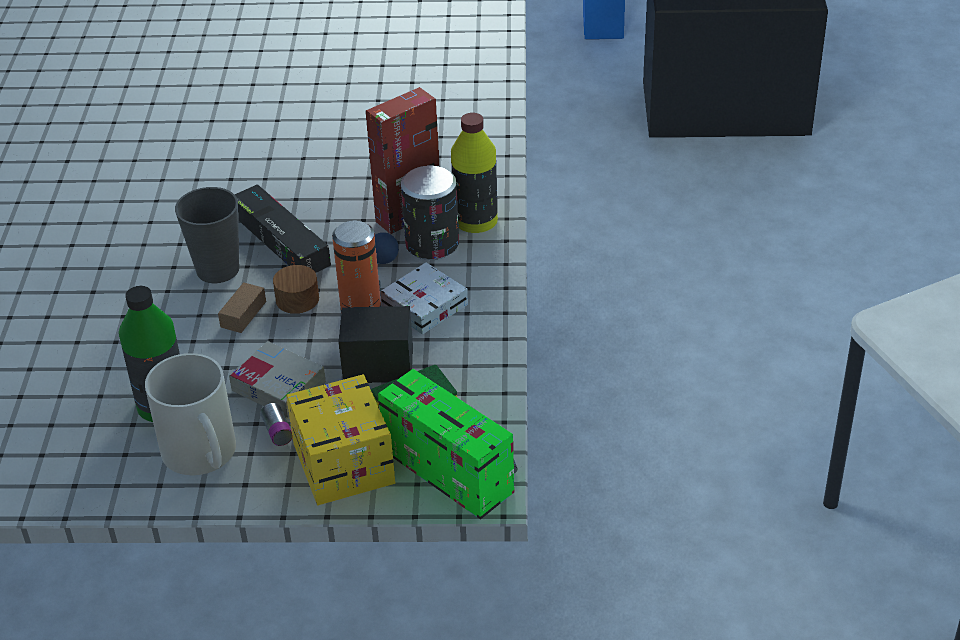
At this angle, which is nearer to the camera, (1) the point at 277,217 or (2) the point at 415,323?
(2) the point at 415,323

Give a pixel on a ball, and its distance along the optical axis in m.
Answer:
(386, 248), 2.120 m

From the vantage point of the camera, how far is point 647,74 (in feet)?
12.98

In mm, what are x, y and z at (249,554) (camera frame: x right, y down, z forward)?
(-431, 438, 2956)

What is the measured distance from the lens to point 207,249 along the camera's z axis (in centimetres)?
208.0

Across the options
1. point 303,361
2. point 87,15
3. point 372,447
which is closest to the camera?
point 372,447

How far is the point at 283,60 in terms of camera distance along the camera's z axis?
2547 millimetres

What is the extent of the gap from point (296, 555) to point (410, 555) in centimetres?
21.3

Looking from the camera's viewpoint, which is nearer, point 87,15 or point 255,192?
point 255,192

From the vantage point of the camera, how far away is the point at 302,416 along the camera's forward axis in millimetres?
1813

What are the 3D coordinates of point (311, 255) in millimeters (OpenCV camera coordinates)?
(-225, -86, 2115)

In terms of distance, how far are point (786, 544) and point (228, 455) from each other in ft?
4.58

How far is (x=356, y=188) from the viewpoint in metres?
2.28

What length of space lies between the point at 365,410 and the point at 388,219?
43.7 cm

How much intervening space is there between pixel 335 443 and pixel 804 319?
184.7 centimetres

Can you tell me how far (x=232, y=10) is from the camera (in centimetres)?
267.0

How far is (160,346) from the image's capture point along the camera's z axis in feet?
6.09

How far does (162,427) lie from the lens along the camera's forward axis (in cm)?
182.2
